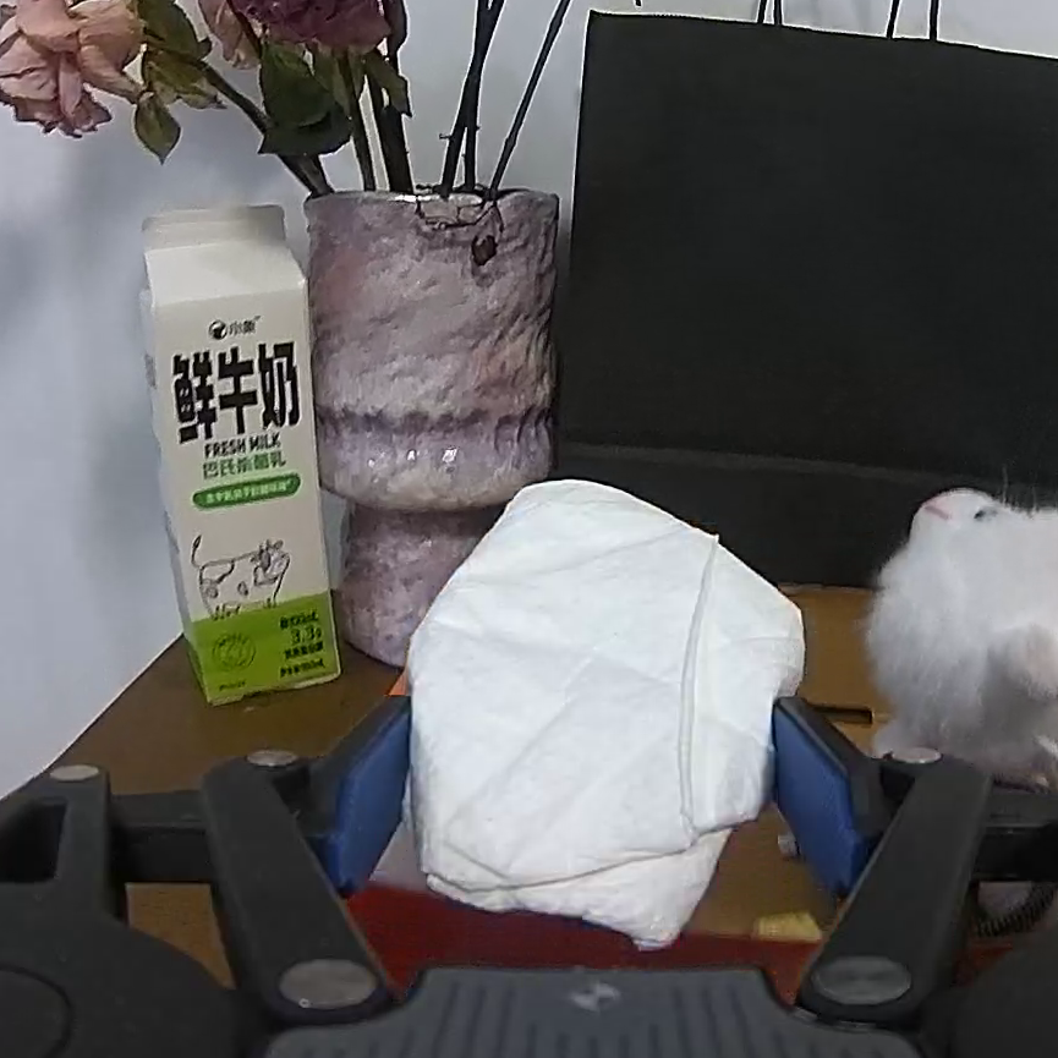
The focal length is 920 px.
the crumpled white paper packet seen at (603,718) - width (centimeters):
6
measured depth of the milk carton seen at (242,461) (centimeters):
40
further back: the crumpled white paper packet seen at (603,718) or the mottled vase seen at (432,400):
mottled vase
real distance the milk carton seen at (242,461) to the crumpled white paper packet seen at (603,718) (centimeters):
30
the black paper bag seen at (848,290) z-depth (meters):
0.39
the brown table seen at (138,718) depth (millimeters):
402
